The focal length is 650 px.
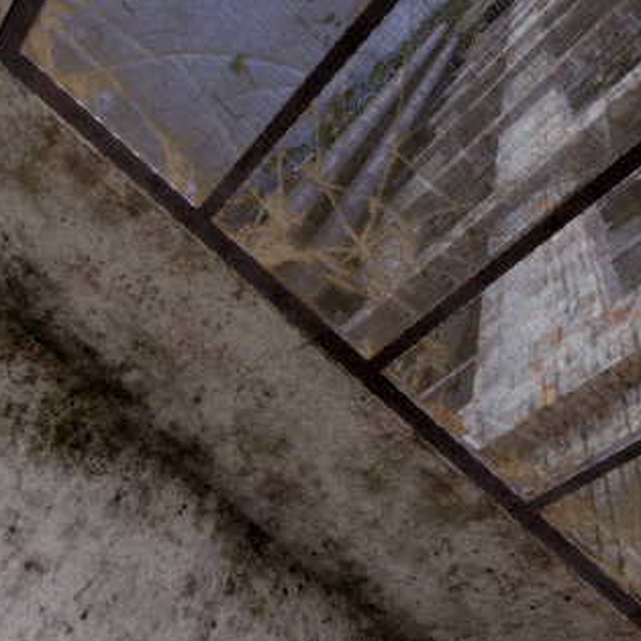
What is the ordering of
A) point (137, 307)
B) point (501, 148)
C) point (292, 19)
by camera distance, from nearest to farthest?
point (137, 307) → point (501, 148) → point (292, 19)

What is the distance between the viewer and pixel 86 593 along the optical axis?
6.79ft

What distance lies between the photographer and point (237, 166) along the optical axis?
1.86 m

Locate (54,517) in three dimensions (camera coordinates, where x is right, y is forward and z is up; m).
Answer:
(-0.82, 2.13, -0.59)

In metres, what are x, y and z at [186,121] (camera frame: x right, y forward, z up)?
(-2.75, 13.11, 4.16)

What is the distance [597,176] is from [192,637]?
6.05 feet

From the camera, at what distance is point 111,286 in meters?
2.19

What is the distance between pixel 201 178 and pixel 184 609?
35.2 ft

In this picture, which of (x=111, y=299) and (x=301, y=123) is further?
(x=301, y=123)

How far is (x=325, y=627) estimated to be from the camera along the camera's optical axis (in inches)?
101

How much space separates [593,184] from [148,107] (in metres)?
12.2

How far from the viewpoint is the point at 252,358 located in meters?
2.19

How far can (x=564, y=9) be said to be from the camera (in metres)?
18.1

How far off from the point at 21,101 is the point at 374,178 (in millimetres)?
12854

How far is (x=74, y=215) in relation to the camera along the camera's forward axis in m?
2.08

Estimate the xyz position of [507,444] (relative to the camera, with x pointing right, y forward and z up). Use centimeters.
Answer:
(122, 434, -77)

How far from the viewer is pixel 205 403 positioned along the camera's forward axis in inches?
92.7

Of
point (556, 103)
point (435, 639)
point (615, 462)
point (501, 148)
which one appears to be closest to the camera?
point (615, 462)

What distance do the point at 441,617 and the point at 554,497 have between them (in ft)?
2.43

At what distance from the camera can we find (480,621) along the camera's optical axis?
2548 millimetres

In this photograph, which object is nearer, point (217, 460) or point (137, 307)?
point (137, 307)

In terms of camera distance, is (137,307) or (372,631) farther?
(372,631)

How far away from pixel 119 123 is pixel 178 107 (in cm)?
198
